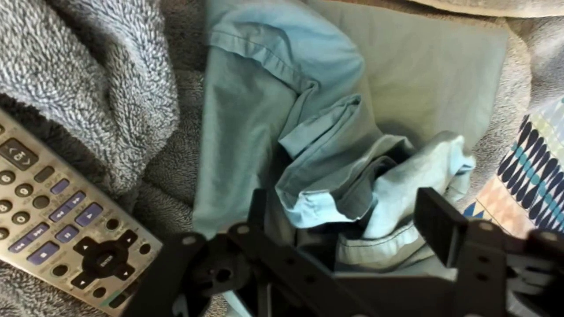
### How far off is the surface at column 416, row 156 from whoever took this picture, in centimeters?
20.9 centimeters

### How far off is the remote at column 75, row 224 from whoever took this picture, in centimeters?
16.6 centimeters

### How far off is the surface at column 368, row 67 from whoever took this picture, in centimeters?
27.5 centimeters

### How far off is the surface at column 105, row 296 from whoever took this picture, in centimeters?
18.8 centimeters

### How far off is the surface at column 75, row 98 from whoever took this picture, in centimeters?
14.3 centimeters

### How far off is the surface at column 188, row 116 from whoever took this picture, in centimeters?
22.5 centimeters

